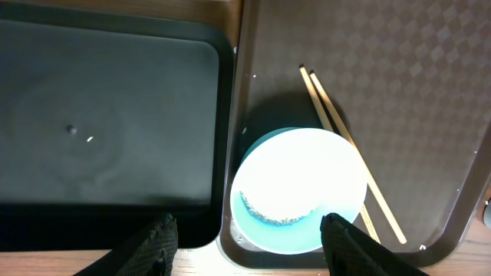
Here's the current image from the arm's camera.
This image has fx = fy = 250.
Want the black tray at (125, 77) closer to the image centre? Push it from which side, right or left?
Left.

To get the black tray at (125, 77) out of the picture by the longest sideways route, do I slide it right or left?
Right.

